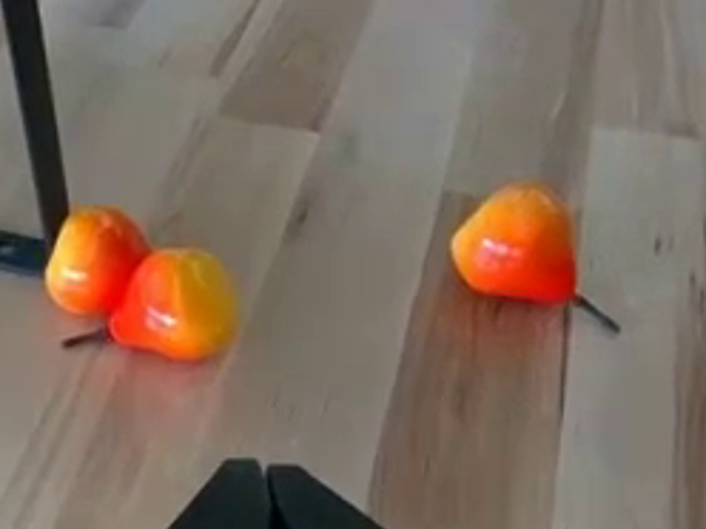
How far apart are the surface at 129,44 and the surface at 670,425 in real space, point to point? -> 9.4 inches
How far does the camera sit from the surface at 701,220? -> 12.3 inches
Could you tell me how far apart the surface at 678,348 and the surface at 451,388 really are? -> 2.6 inches
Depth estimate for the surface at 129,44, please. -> 14.3 inches
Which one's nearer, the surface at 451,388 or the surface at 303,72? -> the surface at 451,388
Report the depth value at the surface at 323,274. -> 11.1 inches
